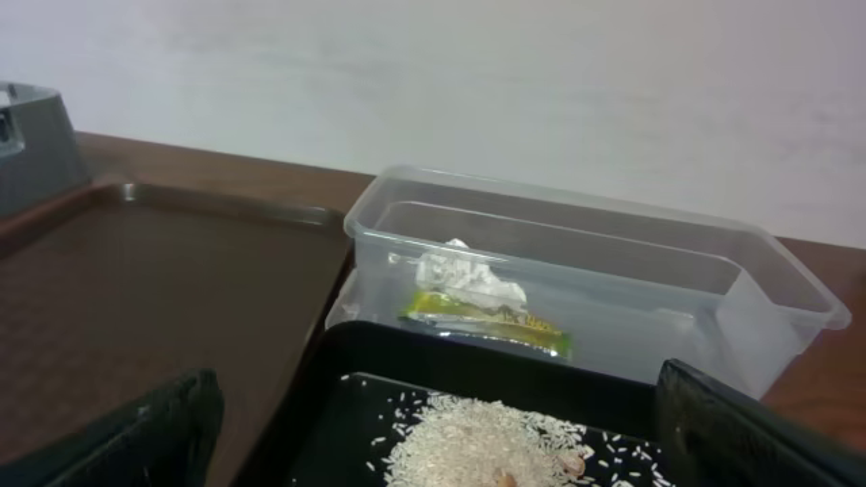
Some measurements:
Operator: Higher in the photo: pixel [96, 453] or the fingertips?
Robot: In the photo, the fingertips appear higher than pixel [96, 453].
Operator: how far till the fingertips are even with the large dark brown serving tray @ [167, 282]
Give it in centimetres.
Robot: 25.6 cm in the pointing direction.
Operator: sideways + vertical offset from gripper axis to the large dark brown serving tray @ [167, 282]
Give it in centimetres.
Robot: Move the gripper 22.9 cm to the left and 11.8 cm down.
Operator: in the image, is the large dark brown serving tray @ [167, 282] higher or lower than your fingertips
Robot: In the image, the large dark brown serving tray @ [167, 282] appears higher than the fingertips.
